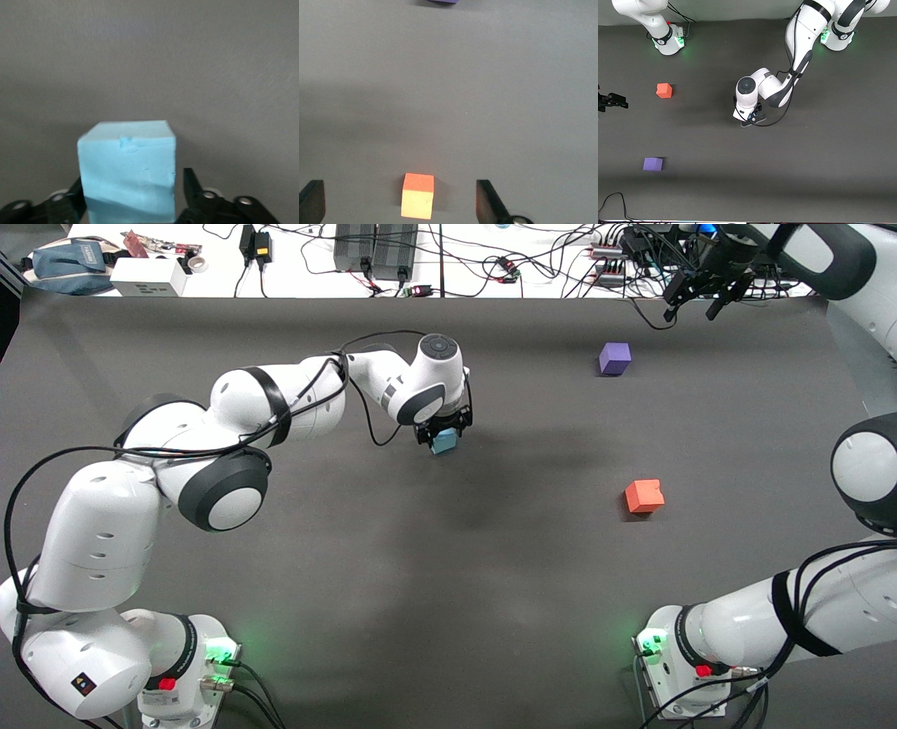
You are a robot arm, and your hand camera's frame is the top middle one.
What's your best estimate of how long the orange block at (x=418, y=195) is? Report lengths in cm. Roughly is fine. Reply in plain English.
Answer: At its longest, the orange block at (x=418, y=195) measures roughly 9 centimetres.
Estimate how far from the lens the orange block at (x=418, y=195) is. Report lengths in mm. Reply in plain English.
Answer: Relative to the camera, the orange block at (x=418, y=195) sits at a depth of 501 millimetres.
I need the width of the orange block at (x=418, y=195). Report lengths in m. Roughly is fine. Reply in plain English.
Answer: The physical width of the orange block at (x=418, y=195) comes out to 0.06 metres.
